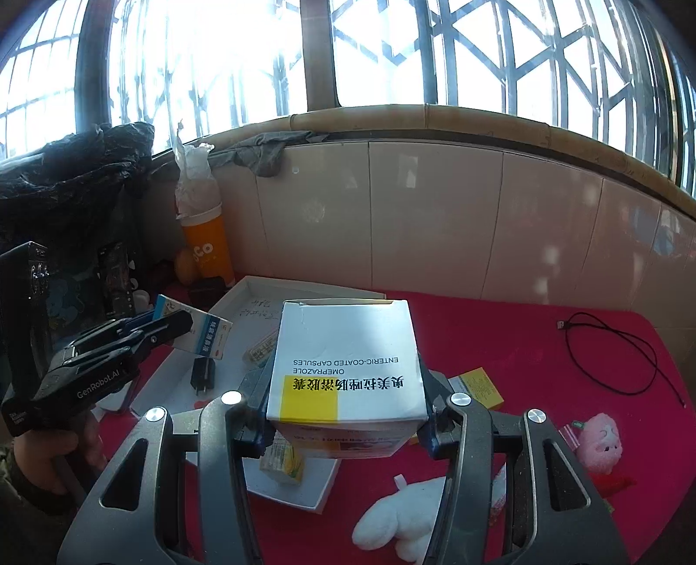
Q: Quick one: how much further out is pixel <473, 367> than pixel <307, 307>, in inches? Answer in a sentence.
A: Pixel <473, 367> sits 8.0 inches further back.
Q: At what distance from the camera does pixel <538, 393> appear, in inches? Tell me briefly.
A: 10.0 inches, roughly.
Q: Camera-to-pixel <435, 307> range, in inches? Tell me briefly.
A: Depth: 16.6 inches.
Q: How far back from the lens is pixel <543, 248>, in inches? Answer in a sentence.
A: Its depth is about 13.7 inches.
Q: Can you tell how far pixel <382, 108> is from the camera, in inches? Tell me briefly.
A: Depth: 13.5 inches.
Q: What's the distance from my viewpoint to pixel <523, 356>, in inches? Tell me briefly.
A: Roughly 12.1 inches from the viewpoint.
